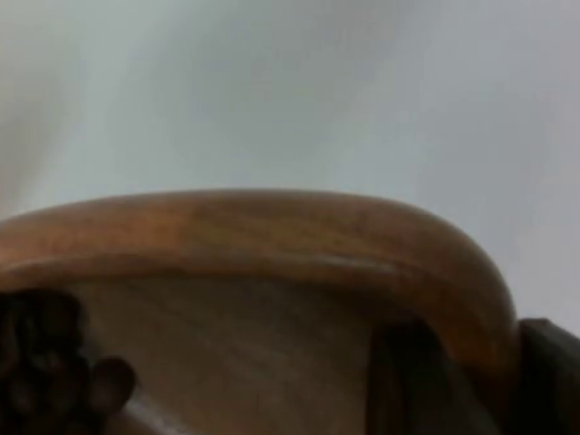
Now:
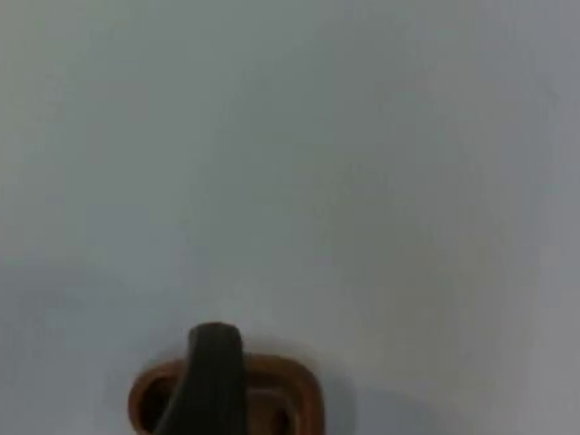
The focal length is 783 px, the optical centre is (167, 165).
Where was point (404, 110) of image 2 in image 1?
out of view
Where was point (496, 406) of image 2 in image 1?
out of view
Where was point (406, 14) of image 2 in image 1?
out of view
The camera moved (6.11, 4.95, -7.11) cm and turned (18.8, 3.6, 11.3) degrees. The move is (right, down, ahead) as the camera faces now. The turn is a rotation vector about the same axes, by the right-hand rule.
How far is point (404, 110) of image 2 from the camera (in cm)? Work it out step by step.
In image 1: out of view, so can't triangulate
Depth by eye ≈ 46.2 cm
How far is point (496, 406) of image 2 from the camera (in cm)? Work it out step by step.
In image 1: out of view, so can't triangulate
Depth by eye ≈ 39.3 cm
